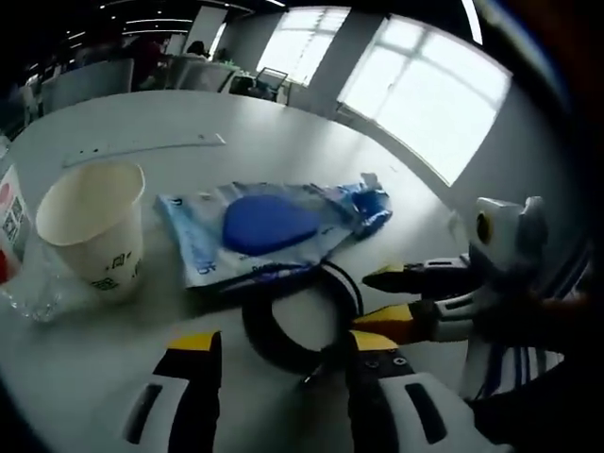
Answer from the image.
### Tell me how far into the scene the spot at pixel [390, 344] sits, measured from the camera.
From the lens, the spot at pixel [390, 344] is about 0.080 meters away.

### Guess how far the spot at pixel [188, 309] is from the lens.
From the look of it, the spot at pixel [188, 309] is 0.138 meters from the camera.

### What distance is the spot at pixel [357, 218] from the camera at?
The spot at pixel [357, 218] has a depth from the camera of 0.278 meters.

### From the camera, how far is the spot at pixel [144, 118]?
Along the camera's viewing axis, the spot at pixel [144, 118] is 0.312 meters out.

